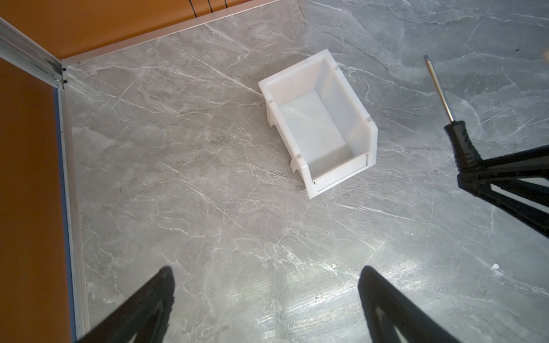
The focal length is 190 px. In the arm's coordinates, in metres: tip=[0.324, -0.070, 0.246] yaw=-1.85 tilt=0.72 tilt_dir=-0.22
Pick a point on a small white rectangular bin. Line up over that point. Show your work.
Small white rectangular bin: at (321, 118)
Where the gripper would land: (273, 237)
Offset right in the picture ≈ 0.091 m
Offset up in the picture ≈ 0.198 m
Picture right, in the arm's axes = (cos(yaw), sin(yaw)) = (cos(-1.85), sin(-1.85)) = (-0.276, -0.961)
Picture up, in the arm's axes = (-sin(yaw), cos(yaw)) = (0.961, -0.276)
Move = offset right × picture right + offset up × picture up = 0.091 × (-0.276, -0.961) + 0.198 × (0.961, -0.276) = (0.165, -0.142) m
Target = tip + move = (0.324, -0.070) + (0.165, -0.142) = (0.489, -0.212) m
Length of the move = √(0.165² + (-0.142)²) = 0.218 m
Lined up to begin with (within 0.02 m)? 0.218 ≥ 0.02, so no
